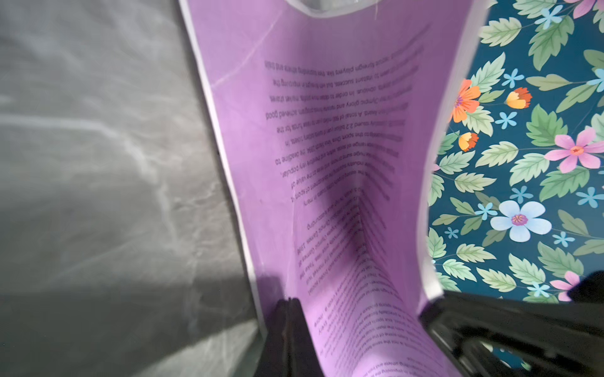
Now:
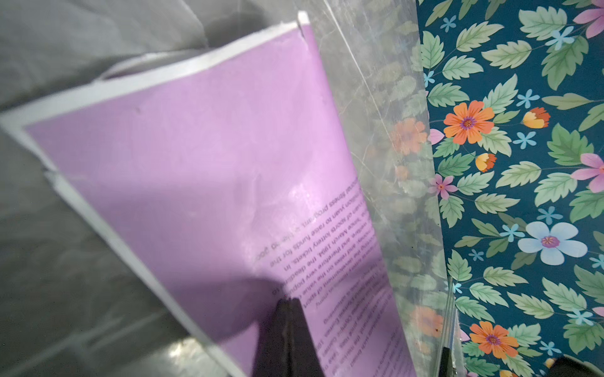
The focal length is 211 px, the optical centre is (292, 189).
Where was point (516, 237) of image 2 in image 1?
[489, 216]
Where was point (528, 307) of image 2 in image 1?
[494, 281]
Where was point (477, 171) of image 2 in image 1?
[459, 150]
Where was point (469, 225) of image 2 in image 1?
[447, 203]
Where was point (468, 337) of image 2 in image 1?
hidden
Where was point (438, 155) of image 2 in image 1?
hidden
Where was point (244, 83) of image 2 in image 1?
out of view
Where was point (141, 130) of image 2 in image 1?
out of view
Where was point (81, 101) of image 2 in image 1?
out of view
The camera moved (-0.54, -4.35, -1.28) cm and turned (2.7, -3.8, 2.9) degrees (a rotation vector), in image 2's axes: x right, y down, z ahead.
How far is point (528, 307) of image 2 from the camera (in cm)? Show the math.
Match in image 1: (494, 281)
Lens distortion: small, but non-square pixels can throw off triangulation
Depth by eye ≈ 46.3 cm
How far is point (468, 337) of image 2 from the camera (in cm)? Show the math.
Match in image 1: hidden, so can't triangulate
Depth by eye ≈ 55.2 cm
